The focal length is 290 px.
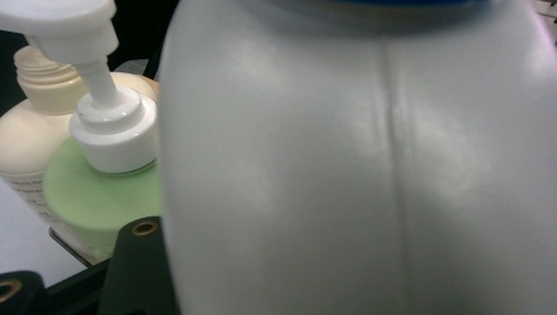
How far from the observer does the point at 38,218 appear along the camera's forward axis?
1.025 feet

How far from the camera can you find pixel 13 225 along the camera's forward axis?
306 mm

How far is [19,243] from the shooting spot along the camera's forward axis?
29.2 cm

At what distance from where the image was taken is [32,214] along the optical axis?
1.033 ft
